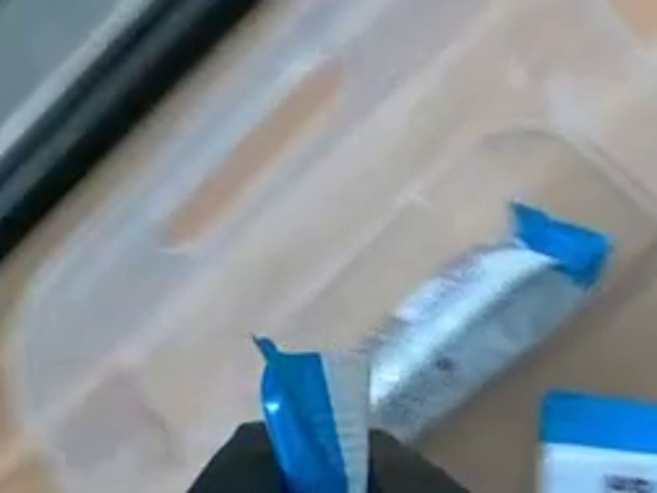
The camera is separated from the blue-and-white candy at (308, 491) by 8.2 cm.
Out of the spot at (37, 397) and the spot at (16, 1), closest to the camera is the spot at (37, 397).
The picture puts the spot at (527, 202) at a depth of 22.3 cm.
